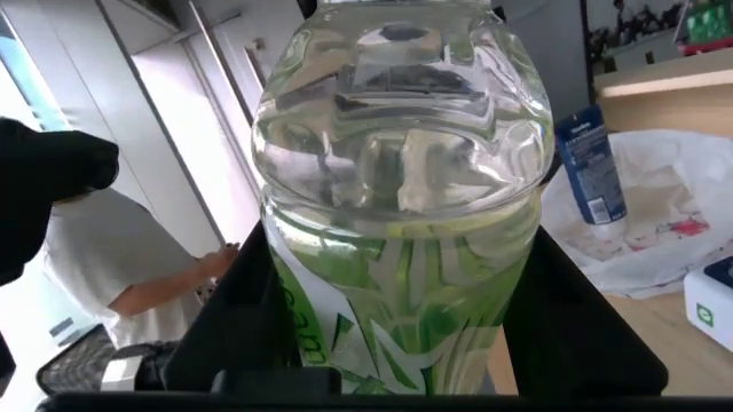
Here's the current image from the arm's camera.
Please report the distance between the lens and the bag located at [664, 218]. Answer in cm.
It's roughly 54.9 cm from the lens.
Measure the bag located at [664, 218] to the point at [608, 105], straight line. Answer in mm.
Roughly 442 mm in a straight line.
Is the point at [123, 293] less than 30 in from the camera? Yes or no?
No.
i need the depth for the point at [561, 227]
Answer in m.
Somewhere near 0.621 m.
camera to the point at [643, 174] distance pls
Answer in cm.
58.4 cm from the camera.
